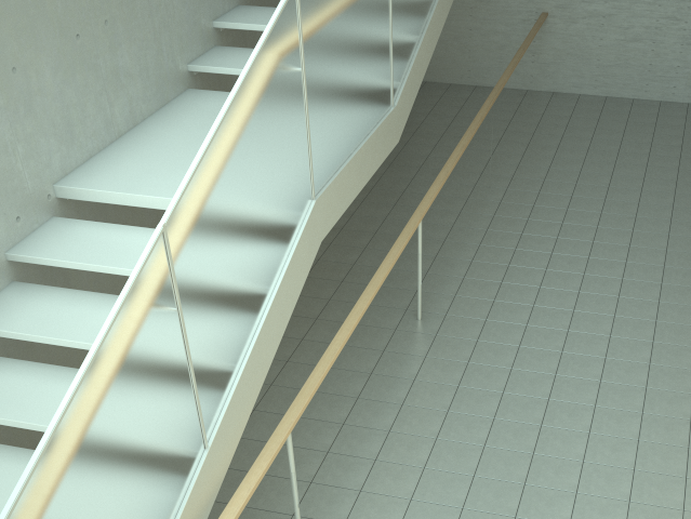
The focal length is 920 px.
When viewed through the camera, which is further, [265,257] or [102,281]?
[102,281]

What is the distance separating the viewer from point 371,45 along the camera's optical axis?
596 cm

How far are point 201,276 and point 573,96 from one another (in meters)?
9.00

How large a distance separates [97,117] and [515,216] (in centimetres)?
426

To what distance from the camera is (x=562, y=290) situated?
774cm

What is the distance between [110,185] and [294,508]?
6.89 feet

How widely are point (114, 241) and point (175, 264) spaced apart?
1690mm

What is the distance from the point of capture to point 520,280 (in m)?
7.92

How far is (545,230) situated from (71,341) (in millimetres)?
5166

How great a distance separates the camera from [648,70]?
11811mm

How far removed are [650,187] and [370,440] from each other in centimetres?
496

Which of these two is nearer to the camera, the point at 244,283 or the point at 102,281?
the point at 244,283

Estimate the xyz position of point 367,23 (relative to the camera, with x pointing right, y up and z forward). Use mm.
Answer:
(139, 1264, 5847)

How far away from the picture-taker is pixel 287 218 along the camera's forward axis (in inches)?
192

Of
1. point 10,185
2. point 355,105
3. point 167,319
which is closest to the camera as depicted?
point 167,319

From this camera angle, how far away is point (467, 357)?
6.87 metres

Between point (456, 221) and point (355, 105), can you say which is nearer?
point (355, 105)

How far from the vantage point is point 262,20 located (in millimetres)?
7508

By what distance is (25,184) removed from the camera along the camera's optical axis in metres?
5.45

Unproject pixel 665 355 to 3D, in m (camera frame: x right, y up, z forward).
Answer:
(2.37, -0.66, 6.79)

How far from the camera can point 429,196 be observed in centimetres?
729

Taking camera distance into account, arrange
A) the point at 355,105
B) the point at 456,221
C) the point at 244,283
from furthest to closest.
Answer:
the point at 456,221
the point at 355,105
the point at 244,283

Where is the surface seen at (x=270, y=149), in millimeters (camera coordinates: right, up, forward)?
(-335, 469, 4620)
